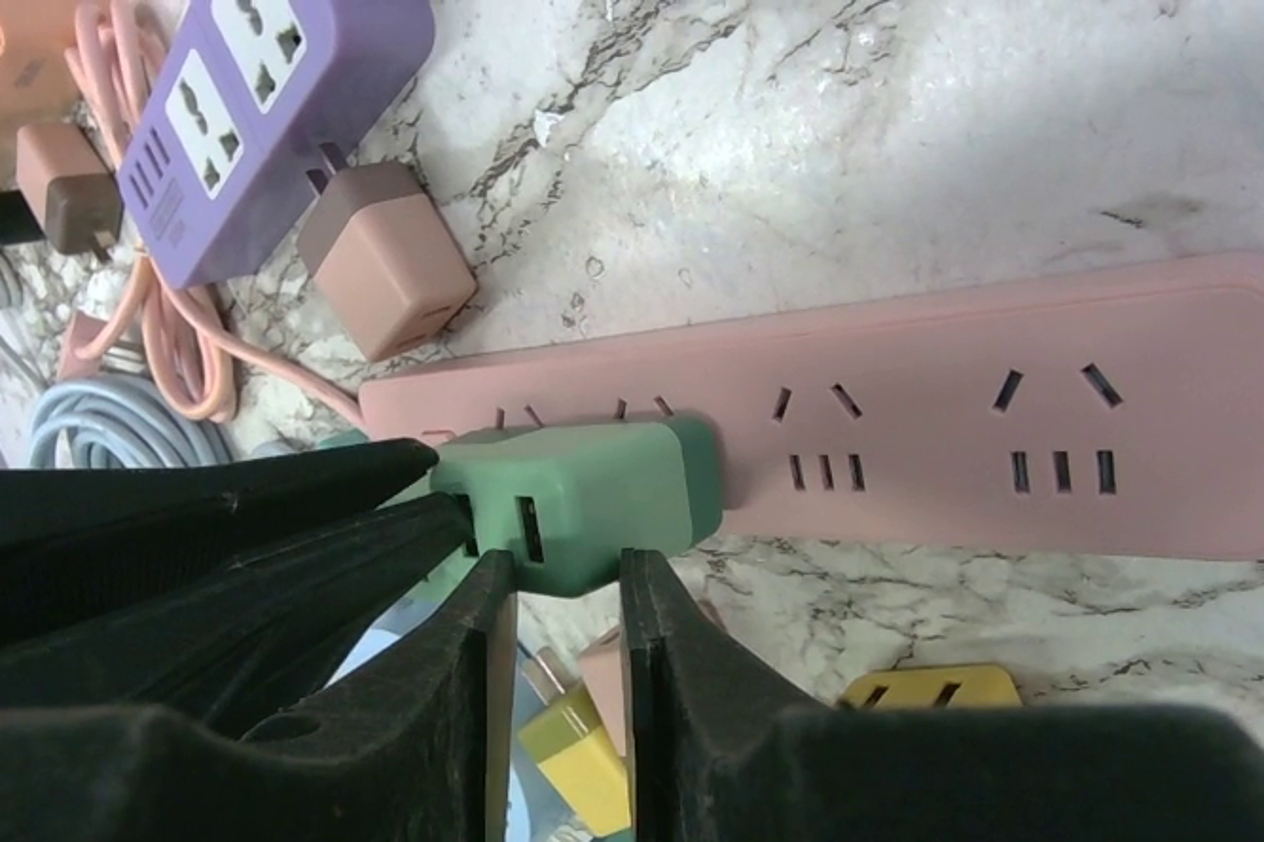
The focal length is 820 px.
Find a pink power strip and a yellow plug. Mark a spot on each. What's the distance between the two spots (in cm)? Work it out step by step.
Pink power strip: at (1050, 412), depth ≈ 13.1 cm
Yellow plug: at (933, 681), depth ≈ 18.5 cm
Offset across the image ≈ 5.8 cm
Depth offset = 18.5 - 13.1 = 5.4 cm
Straight-line distance = sqrt(offset across the image^2 + depth offset^2) = sqrt(5.8^2 + 5.4^2) = 7.9 cm
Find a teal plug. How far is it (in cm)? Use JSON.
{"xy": [569, 492], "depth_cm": 14.1}
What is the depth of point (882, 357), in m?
0.145
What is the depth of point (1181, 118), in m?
0.128
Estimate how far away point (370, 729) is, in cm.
7.0
